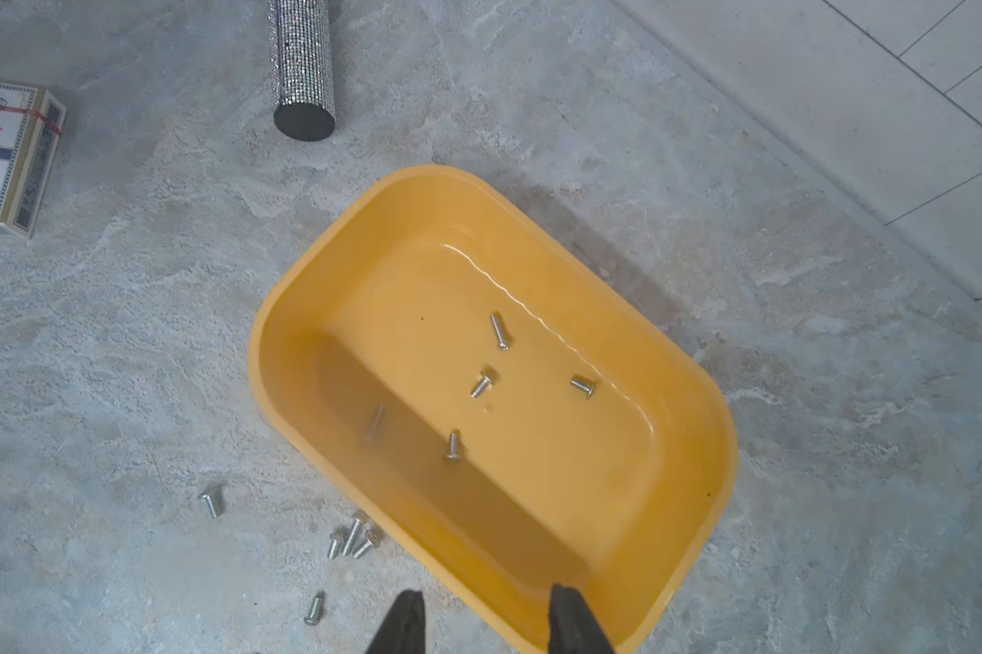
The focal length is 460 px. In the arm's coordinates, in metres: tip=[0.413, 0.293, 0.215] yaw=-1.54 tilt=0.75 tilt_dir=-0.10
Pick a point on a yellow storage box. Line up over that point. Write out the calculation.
Yellow storage box: pixel (275, 337)
Spot straight below the gripper: (452, 527)
Error right in the image ≈ -0.099 m
Error up in the image ≈ 0.094 m
Image right, in the arm's axes = (cos(yaw), sin(yaw)) = (cos(-1.54), sin(-1.54)) = (0.031, -1.000)
Image up, in the arm's axes = (-sin(yaw), cos(yaw)) = (1.000, 0.031)
Move = error right × image right + error up × image up = -0.099 × (0.031, -1.000) + 0.094 × (1.000, 0.031) = (0.091, 0.102) m
New position = tip + move = (0.413, 0.293) + (0.091, 0.102) = (0.504, 0.395) m
Length of the move = √(0.091² + 0.102²) = 0.137 m
Lined up already (within 0.02 m)? 0.137 ≥ 0.02, so no
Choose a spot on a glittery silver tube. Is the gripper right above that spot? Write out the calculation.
Glittery silver tube: pixel (295, 14)
Spot straight below the gripper: (452, 527)
Error right in the image ≈ -0.113 m
Error up in the image ≈ 0.302 m
Image right, in the arm's axes = (cos(yaw), sin(yaw)) = (cos(-1.54), sin(-1.54)) = (0.031, -1.000)
Image up, in the arm's axes = (-sin(yaw), cos(yaw)) = (1.000, 0.031)
Move = error right × image right + error up × image up = -0.113 × (0.031, -1.000) + 0.302 × (1.000, 0.031) = (0.298, 0.122) m
New position = tip + move = (0.413, 0.293) + (0.298, 0.122) = (0.711, 0.415) m
Length of the move = √(0.298² + 0.122²) = 0.322 m
Lined up (within 0.02 m)? 0.322 ≥ 0.02, so no
